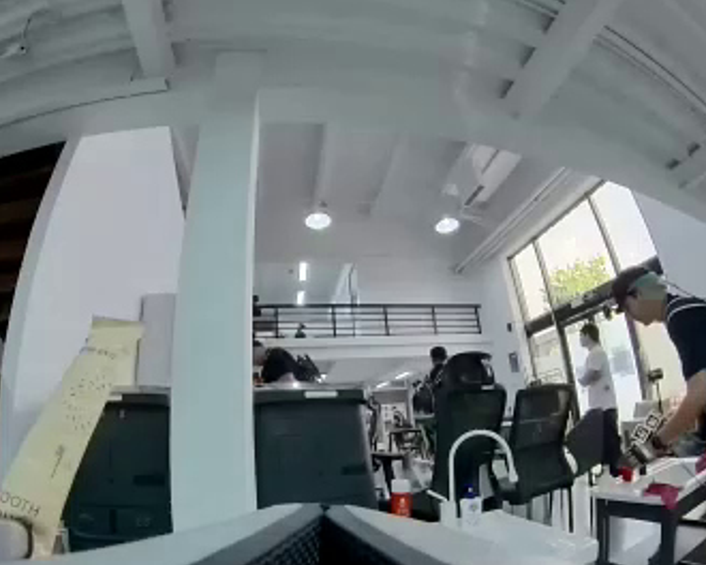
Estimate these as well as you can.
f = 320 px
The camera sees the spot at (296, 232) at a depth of 6.7 m.
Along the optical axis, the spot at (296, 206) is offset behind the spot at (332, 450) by 5.6 m.
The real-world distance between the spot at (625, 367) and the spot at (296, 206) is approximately 6.6 m.
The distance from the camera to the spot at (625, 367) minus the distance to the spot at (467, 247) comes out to -3.2 m.
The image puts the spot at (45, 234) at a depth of 1.1 m.
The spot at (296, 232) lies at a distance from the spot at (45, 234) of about 5.7 m.
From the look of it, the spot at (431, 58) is 1.6 m from the camera.
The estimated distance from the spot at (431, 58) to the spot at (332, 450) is 1.9 m.
